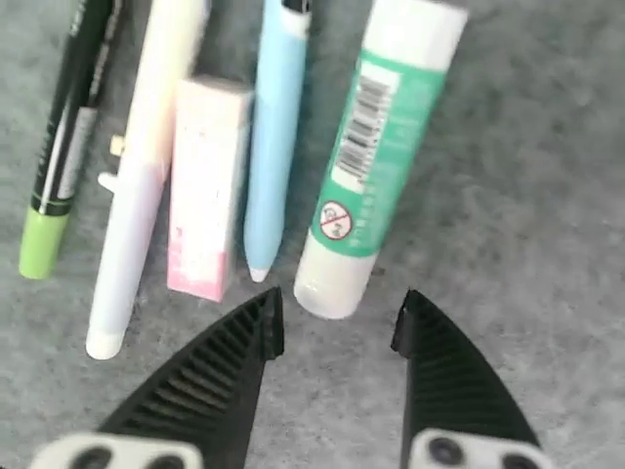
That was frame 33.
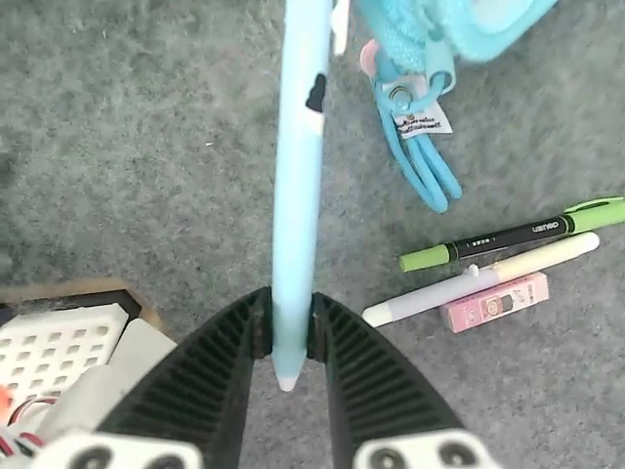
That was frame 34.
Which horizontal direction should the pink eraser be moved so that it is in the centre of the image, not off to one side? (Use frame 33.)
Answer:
right
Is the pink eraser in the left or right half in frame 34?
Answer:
right
